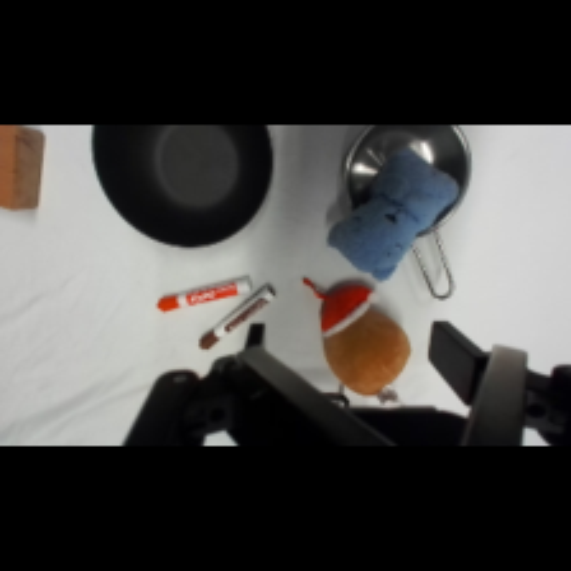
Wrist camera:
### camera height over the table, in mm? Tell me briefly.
The lens's height over the table is 389 mm.

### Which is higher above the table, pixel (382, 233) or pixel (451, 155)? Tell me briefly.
The one that's higher is pixel (382, 233).

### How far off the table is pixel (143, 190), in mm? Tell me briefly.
Pixel (143, 190) is 20 mm above the table.

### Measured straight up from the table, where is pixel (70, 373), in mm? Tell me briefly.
Measured up from the table, pixel (70, 373) is at 0 mm.

